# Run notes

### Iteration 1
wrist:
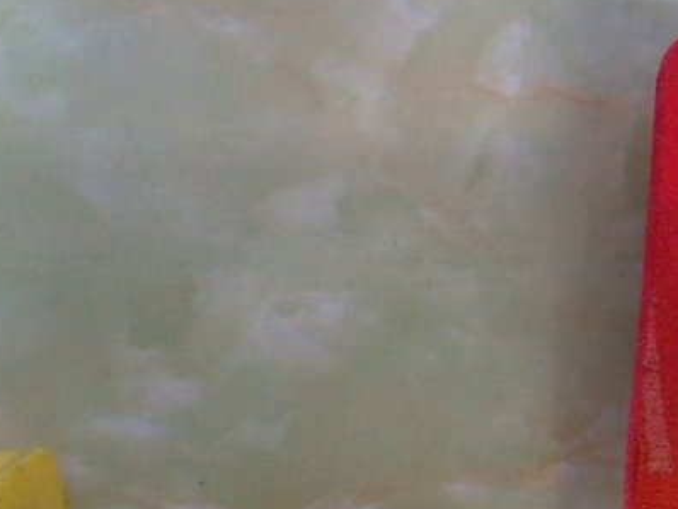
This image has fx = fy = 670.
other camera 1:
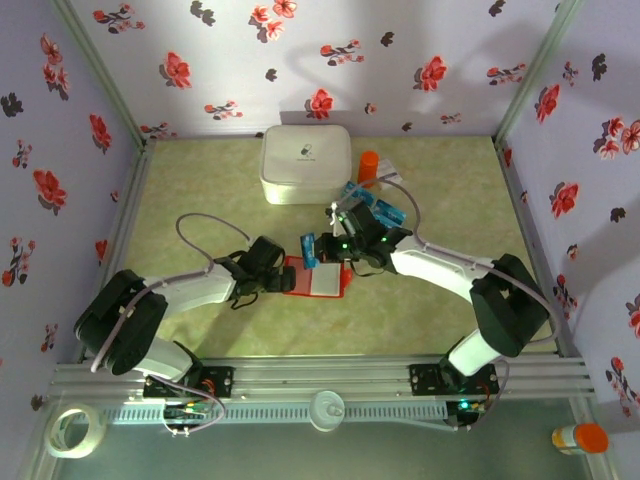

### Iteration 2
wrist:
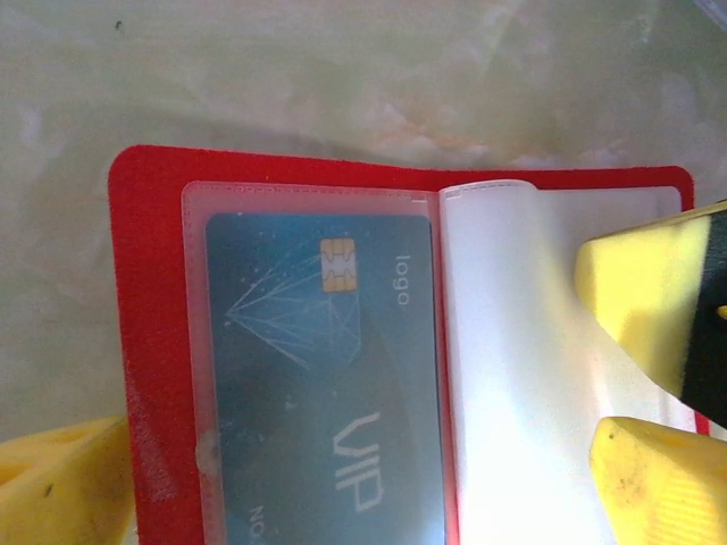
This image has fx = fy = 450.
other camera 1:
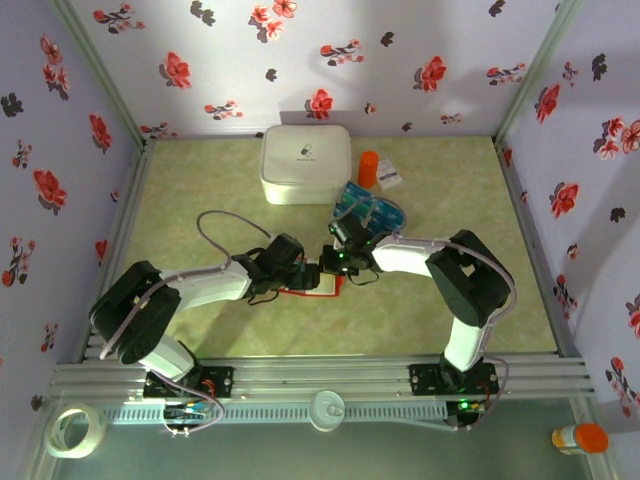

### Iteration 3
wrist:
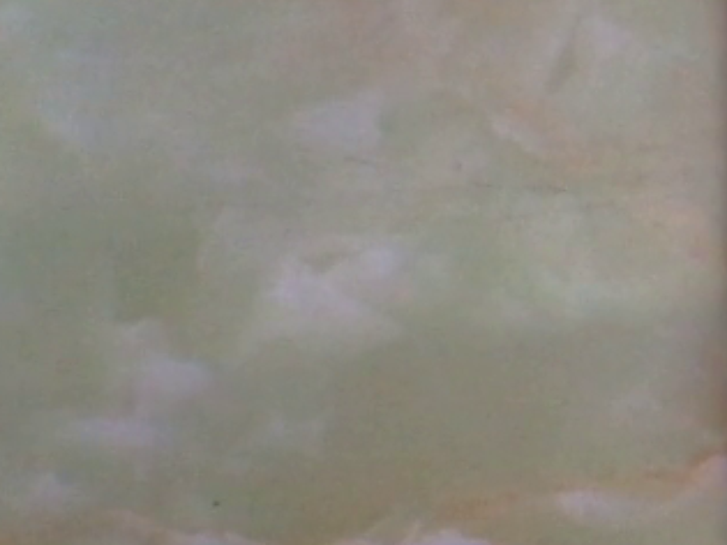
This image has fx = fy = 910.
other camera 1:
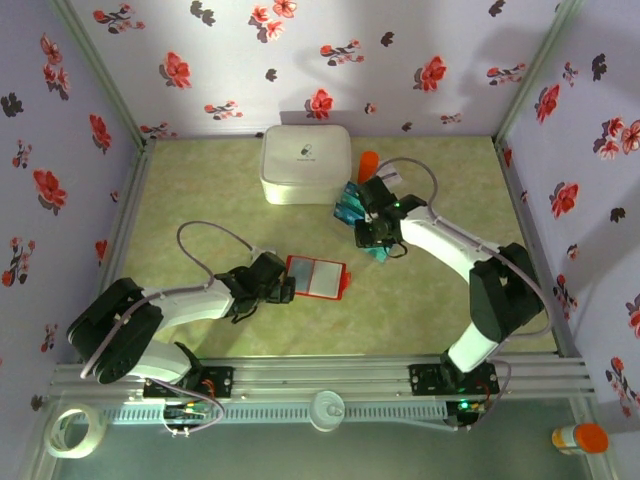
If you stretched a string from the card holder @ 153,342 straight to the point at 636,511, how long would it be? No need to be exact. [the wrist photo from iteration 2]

Around 4 inches.

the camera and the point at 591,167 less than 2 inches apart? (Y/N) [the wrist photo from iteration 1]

N

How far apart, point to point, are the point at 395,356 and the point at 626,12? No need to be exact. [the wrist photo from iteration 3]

~2 inches

